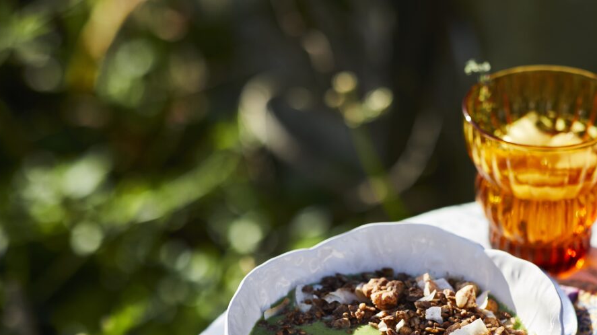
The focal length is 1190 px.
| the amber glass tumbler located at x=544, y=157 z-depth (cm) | 63.5 |
